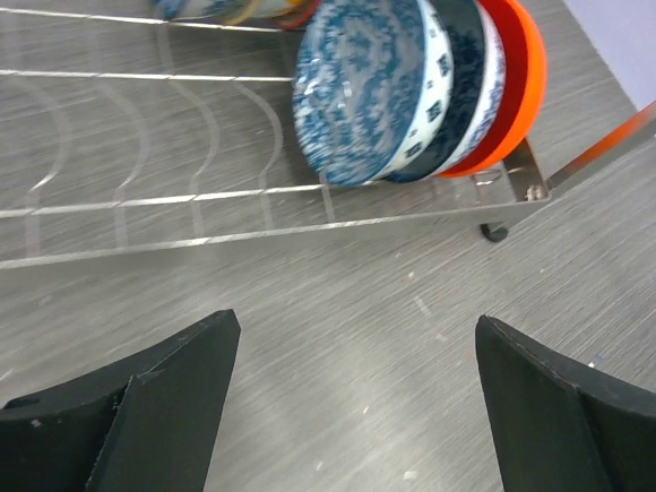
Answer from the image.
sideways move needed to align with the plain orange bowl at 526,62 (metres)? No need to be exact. right: 0.09 metres
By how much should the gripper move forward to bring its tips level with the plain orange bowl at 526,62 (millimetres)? ~158 millimetres
